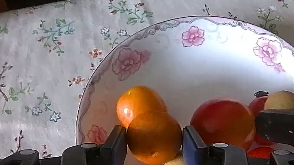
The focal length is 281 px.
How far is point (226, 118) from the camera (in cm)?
16.1
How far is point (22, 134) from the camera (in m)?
0.204
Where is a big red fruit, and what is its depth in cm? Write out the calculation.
Position in the image: (223, 125)
Edges: (191, 118), (255, 127)
Span in pixels = sqrt((255 - 191)**2 + (127 - 118)**2) = 65 px
Actual span ~ 4.0 cm
Distance from the camera = focal length * actual span / span in pixels = 281 * 4.0 / 65 = 17.3 cm
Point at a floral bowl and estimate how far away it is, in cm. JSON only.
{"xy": [195, 44], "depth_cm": 23.2}
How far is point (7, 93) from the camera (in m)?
0.228
